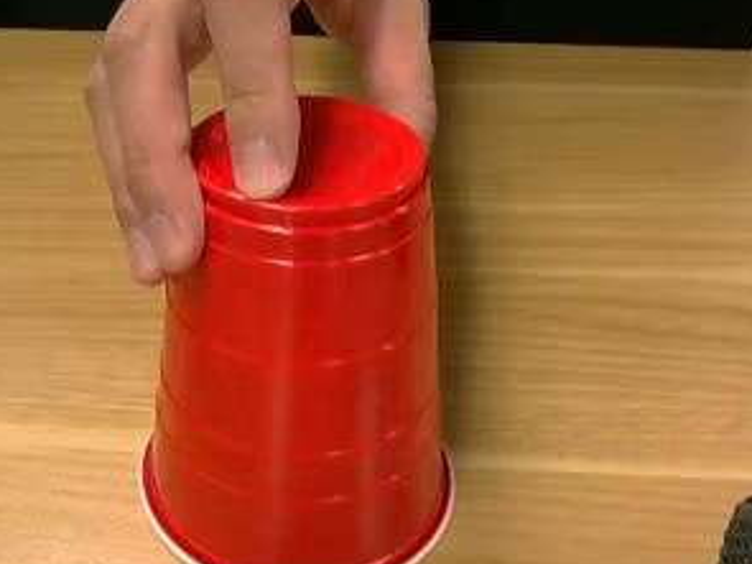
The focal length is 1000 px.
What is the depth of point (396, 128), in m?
0.256
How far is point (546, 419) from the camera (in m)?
0.329
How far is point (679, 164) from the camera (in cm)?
47.7
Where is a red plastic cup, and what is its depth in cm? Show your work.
Pixel: (296, 481)
Edges: (162, 359), (437, 338)
Span in the image = √((437 − 162)² + (359 − 338)²) = 276 px
Real span ≈ 7.2 cm
Depth = focal length × real span ÷ span in the image = 1000 × 7.2 ÷ 276 = 26.1 cm
